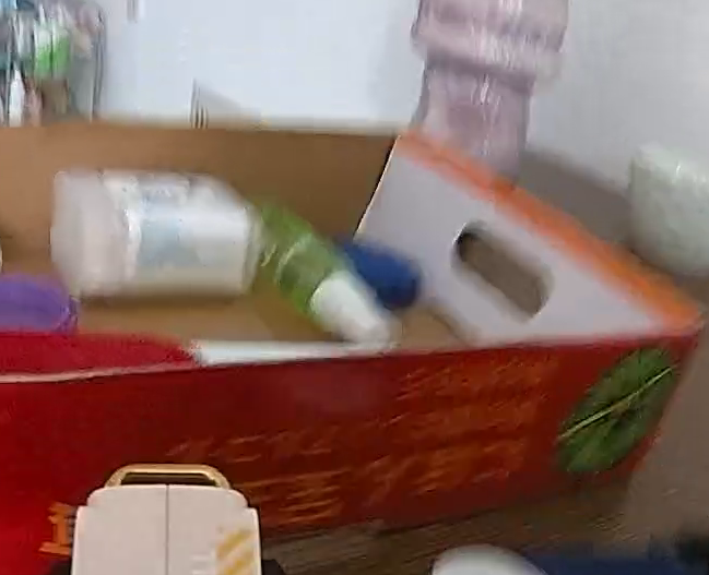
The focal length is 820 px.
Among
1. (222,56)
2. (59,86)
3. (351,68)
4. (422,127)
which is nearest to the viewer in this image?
(422,127)

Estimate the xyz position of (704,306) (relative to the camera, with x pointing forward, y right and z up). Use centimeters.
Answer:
(54.6, 25.2, -0.7)

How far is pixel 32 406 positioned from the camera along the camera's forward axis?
6.41 inches

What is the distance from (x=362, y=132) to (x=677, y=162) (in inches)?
14.59

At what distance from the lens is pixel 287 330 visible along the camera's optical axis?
360 mm

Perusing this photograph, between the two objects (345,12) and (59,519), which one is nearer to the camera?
(59,519)

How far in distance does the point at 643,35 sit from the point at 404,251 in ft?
1.662

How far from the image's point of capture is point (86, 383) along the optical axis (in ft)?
0.551

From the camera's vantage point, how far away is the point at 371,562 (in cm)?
23.8

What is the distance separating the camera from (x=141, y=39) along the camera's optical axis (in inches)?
71.94

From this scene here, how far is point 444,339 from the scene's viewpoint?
388 mm

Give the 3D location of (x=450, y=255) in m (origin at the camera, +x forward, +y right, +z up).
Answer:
(0.413, 0.049, 0.016)

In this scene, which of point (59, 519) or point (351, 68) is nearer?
point (59, 519)

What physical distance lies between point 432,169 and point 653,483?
0.200m

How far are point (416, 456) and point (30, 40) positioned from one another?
191.1 centimetres

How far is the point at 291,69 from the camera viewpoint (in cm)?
135.4

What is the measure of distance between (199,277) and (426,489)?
155 millimetres

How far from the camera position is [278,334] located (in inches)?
13.99

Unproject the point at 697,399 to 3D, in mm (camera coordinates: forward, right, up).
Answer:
(404, 184, -53)

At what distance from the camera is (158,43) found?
68.72 inches

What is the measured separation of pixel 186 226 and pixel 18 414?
0.191m

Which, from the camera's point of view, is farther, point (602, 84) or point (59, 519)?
point (602, 84)

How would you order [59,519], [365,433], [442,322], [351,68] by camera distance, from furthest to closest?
[351,68]
[442,322]
[365,433]
[59,519]
